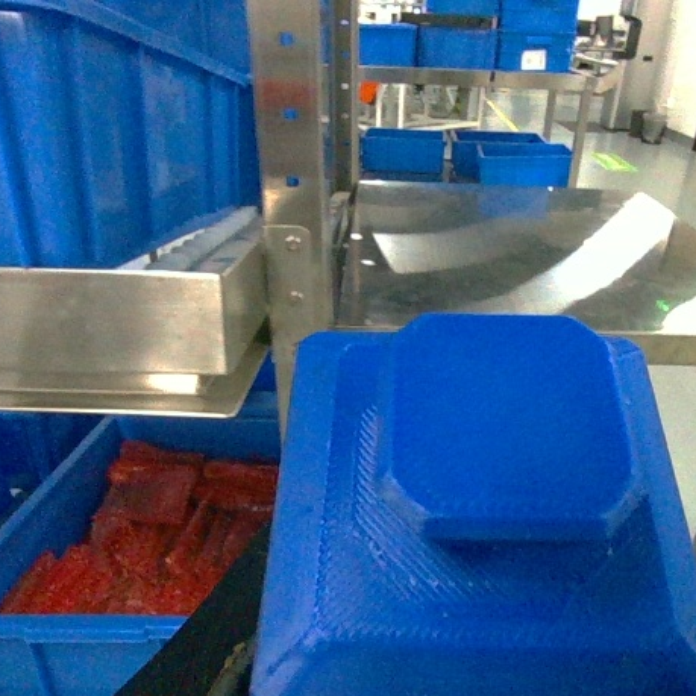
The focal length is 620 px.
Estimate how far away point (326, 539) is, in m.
0.062
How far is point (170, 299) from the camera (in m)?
0.387
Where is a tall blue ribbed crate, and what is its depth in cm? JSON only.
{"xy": [76, 137], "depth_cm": 38.1}
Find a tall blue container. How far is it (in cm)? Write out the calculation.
Position in the image: (481, 564)
Endpoints: (275, 521), (684, 521)
Apparent span = 684 − 275 = 409 px
Actual span ≈ 4.4 cm
Distance from the camera = focal length × actual span / apparent span = 620 × 4.4 / 409 = 6.7 cm
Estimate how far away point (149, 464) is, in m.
1.007
